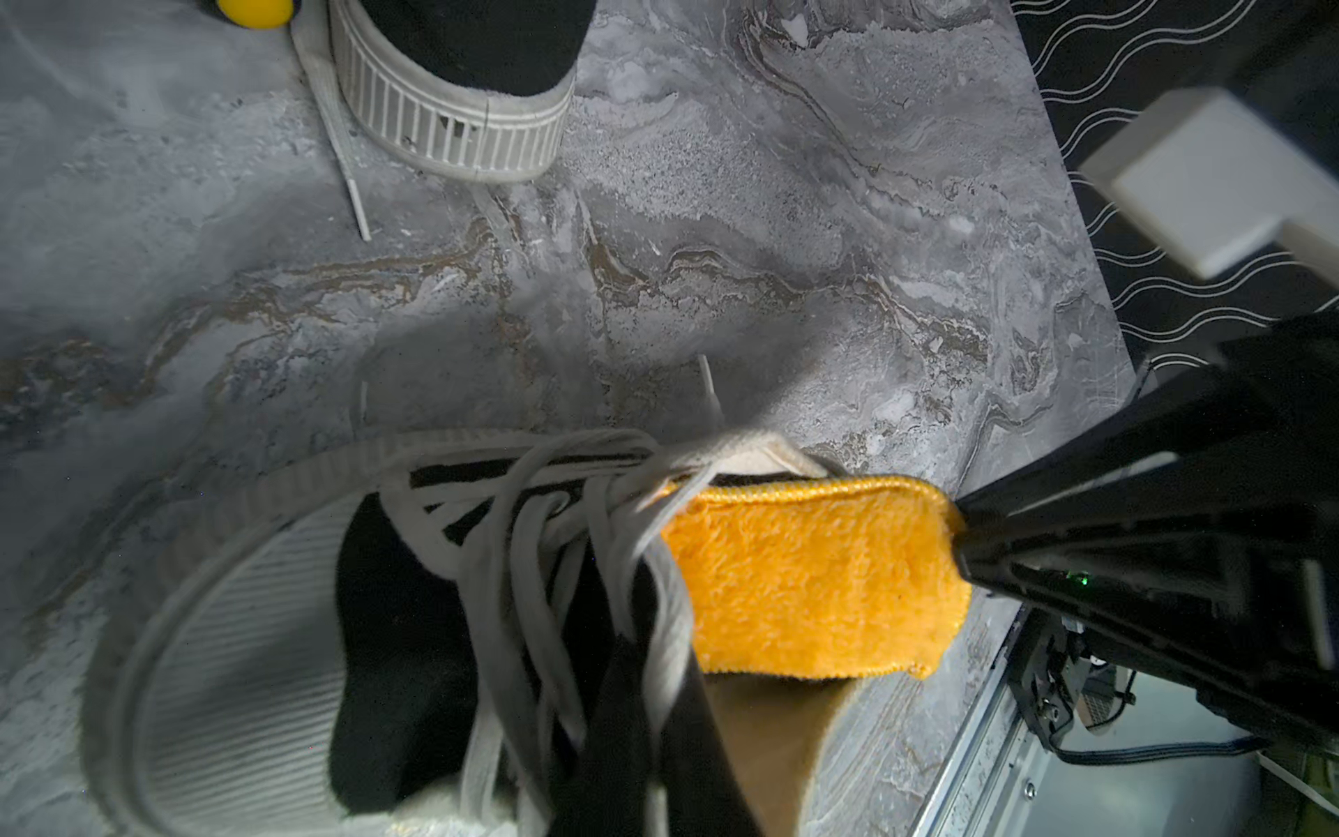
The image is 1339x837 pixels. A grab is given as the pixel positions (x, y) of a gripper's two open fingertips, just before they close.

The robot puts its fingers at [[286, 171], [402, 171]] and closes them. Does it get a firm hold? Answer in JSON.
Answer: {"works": true}

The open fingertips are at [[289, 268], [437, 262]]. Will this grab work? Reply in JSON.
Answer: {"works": false, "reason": "misses"}

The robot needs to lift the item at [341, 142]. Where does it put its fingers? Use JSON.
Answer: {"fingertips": [[266, 167], [416, 169]]}

